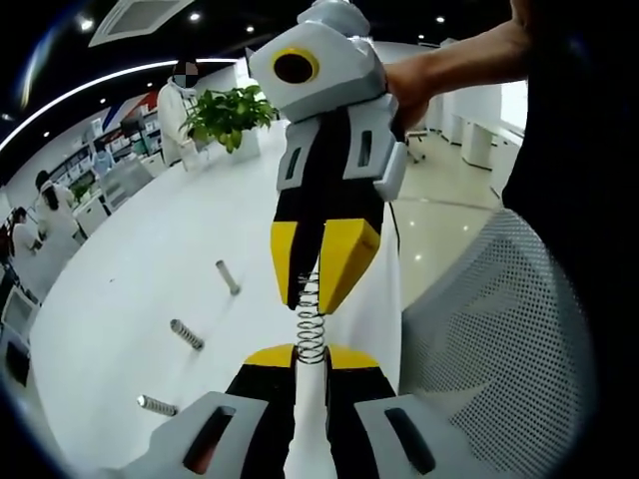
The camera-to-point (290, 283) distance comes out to 111 millimeters.
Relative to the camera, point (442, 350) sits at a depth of 167 millimeters.
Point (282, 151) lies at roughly 784 millimeters from the camera.
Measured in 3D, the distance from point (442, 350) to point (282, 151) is 835 millimeters.
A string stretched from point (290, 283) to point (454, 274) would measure 157 millimeters.
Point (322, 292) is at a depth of 98 millimeters.
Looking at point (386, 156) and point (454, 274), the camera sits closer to point (386, 156).
